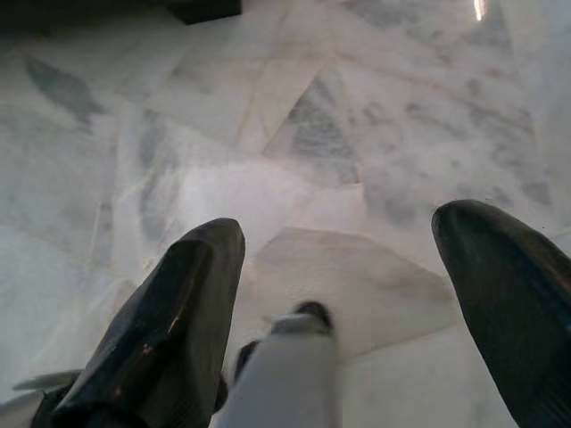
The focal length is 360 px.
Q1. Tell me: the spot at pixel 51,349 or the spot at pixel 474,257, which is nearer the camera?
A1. The spot at pixel 474,257

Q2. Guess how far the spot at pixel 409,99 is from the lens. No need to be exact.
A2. 65 centimeters

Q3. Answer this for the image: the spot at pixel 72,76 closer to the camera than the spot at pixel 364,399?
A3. No

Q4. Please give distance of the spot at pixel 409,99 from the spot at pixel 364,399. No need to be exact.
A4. 54 centimeters

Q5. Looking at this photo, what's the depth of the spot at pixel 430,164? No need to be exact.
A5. 64 centimeters

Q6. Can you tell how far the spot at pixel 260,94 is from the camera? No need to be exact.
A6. 70 centimeters

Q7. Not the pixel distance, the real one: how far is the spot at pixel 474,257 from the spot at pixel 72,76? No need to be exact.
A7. 100 centimeters

